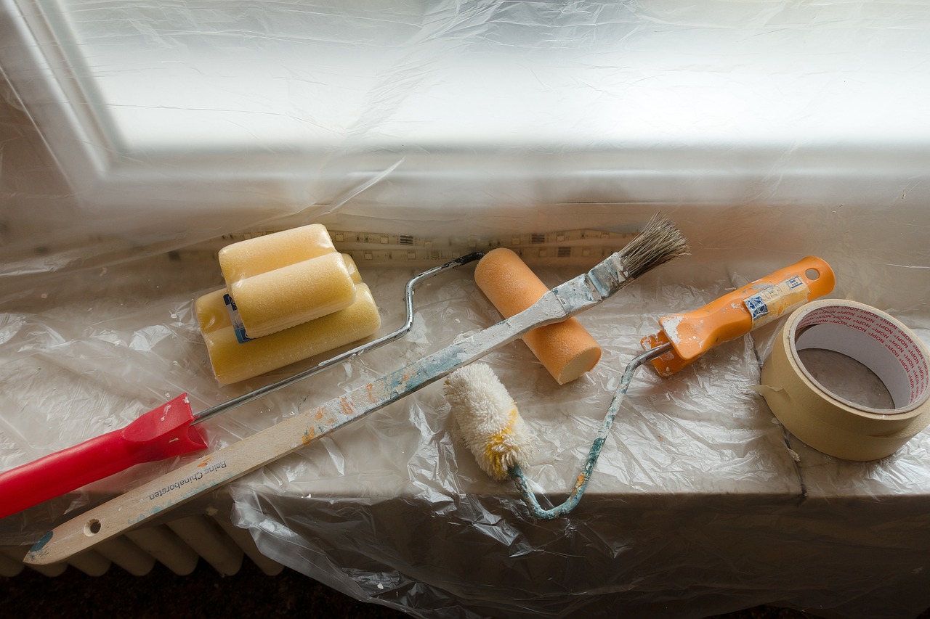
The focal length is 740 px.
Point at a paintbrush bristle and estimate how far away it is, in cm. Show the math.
Pixel: (653, 247)
Edges: (623, 267), (678, 231)
Size in pixels = √((678 - 623)² + (267 - 231)²) = 66 px
Physical size ≈ 4.0 cm
Depth = focal length × physical size / size in pixels = 740 × 4.0 / 66 = 44.8 cm
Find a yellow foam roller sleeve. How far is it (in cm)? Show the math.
Pixel: (280, 341)
Edges: (208, 347), (381, 323)
Size in pixels = √((381 - 208)² + (347 - 323)²) = 175 px
Physical size ≈ 11.1 cm
Depth = focal length × physical size / size in pixels = 740 × 11.1 / 175 = 46.9 cm
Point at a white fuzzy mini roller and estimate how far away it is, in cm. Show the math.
Pixel: (488, 419)
Edges: (462, 367), (508, 477)
Size in pixels = √((508 - 462)² + (477 - 367)²) = 119 px
Physical size ≈ 7.0 cm
Depth = focal length × physical size / size in pixels = 740 × 7.0 / 119 = 43.5 cm
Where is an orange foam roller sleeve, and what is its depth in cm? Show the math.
Pixel: (542, 340)
Edges: (484, 255), (584, 371)
Size in pixels = √((584 - 484)² + (371 - 255)²) = 153 px
Physical size ≈ 9.8 cm
Depth = focal length × physical size / size in pixels = 740 × 9.8 / 153 = 47.4 cm
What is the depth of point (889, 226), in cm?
49.0
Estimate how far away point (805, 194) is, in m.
0.478
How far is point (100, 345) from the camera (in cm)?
49.2
